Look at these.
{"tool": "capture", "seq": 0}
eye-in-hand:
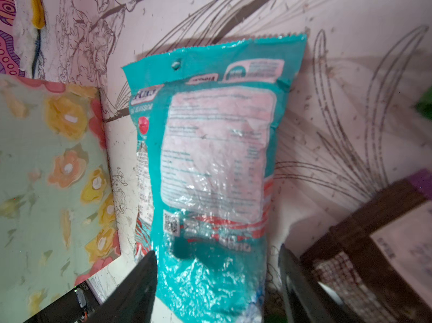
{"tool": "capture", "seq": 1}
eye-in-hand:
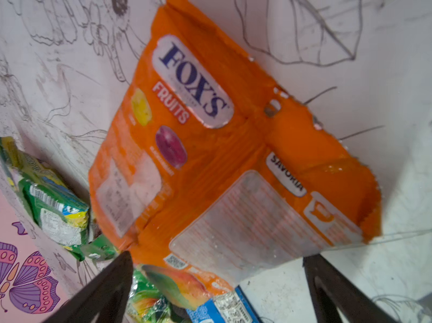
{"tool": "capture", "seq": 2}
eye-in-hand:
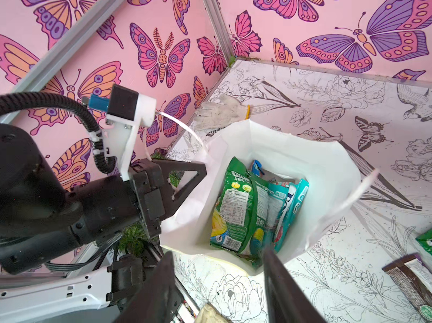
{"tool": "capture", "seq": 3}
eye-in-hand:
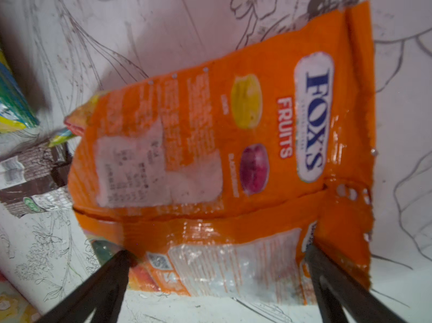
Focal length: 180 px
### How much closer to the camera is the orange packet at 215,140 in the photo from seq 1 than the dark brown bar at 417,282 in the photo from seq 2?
225 millimeters

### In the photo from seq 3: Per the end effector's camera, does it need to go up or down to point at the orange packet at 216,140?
Up

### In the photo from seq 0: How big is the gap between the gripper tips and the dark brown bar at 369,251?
Approximately 67 millimeters

